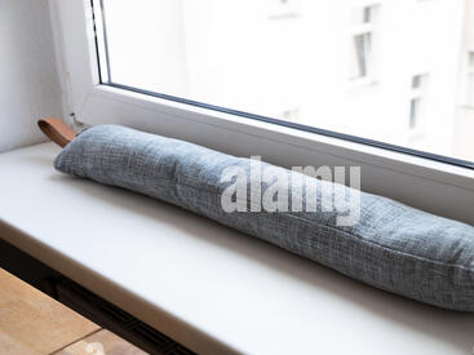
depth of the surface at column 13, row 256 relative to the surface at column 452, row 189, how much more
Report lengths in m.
0.46 meters
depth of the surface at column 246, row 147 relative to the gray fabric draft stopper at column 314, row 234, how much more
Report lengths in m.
0.24 meters
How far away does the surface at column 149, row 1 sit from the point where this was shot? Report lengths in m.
1.94 meters
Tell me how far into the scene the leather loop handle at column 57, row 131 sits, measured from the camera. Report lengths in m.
1.85 meters
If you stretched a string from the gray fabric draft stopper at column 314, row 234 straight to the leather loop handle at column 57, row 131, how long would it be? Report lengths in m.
0.69 meters
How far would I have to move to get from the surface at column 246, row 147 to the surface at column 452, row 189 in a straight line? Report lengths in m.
0.40 meters
